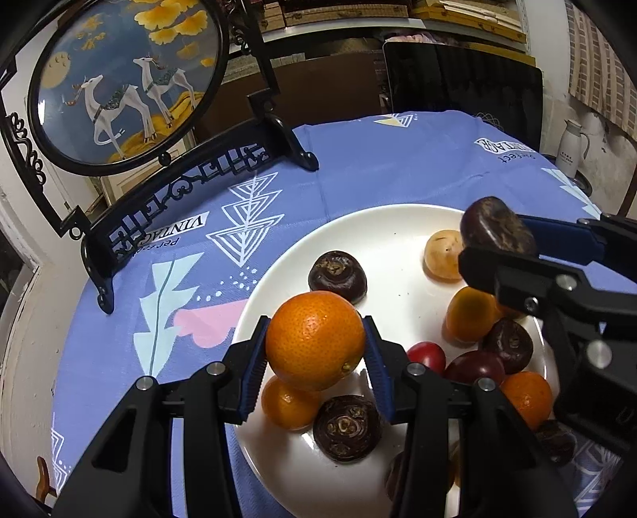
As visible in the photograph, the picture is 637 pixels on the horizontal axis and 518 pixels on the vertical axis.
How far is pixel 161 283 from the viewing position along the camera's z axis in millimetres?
255

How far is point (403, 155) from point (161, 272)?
0.380m

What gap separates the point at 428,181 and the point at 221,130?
96.0 centimetres

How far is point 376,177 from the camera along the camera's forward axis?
0.307 meters

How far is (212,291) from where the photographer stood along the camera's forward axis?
233 mm

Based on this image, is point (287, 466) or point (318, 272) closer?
point (287, 466)

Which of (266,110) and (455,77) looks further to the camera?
(455,77)

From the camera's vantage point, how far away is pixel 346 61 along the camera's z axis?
0.748 meters

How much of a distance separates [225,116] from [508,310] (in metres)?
1.125

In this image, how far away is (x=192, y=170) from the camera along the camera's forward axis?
31.3 cm

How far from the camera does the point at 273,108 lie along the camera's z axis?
330 millimetres

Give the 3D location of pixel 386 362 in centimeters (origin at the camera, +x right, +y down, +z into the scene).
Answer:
(2.6, 3.7, 8.3)

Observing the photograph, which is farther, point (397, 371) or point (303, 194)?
point (303, 194)

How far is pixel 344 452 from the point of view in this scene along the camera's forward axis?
0.335ft

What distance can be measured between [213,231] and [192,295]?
10.1cm

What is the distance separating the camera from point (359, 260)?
0.205 metres

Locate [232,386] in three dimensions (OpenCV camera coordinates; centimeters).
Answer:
(-2.8, 4.2, 7.1)
